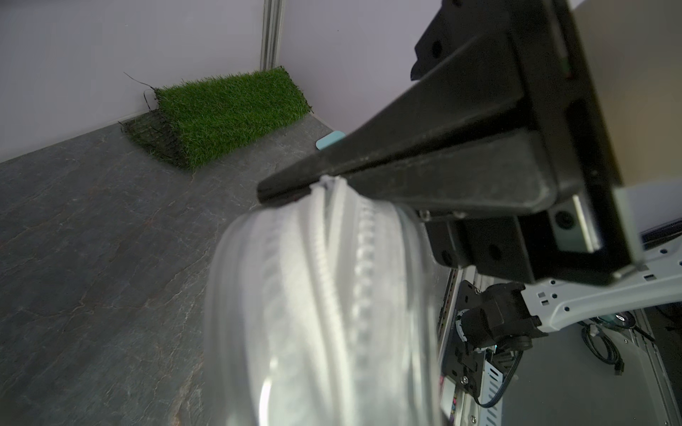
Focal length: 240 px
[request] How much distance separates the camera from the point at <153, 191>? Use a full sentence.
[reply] Relative to the camera, the point at <153, 191> sits at a depth of 409 millimeters.
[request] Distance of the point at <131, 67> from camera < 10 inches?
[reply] Nope
